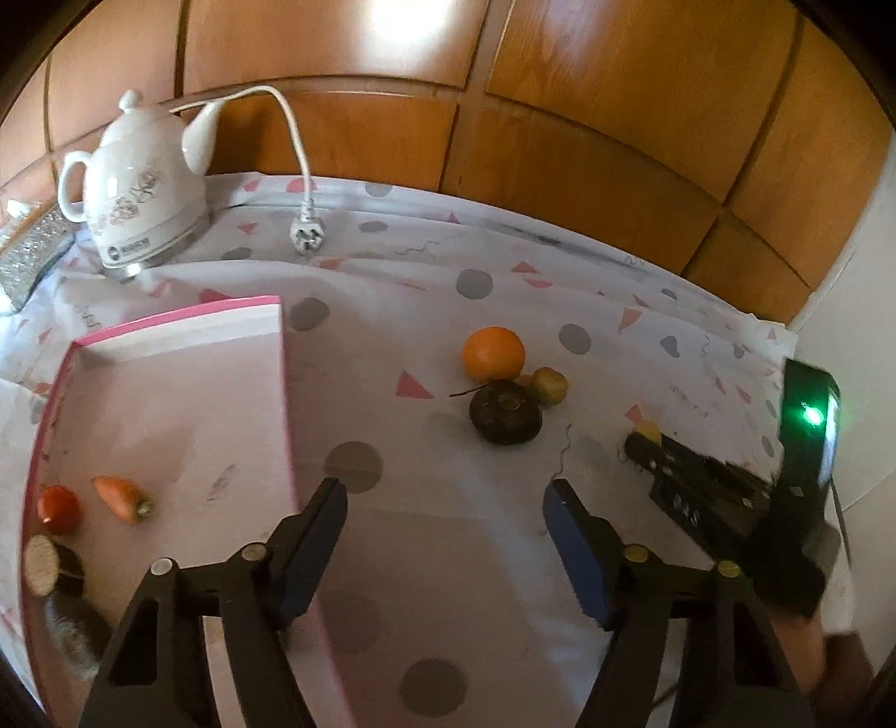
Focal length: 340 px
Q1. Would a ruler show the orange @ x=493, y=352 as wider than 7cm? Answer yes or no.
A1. No.

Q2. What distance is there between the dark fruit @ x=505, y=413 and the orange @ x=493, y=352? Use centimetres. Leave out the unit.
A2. 3.9

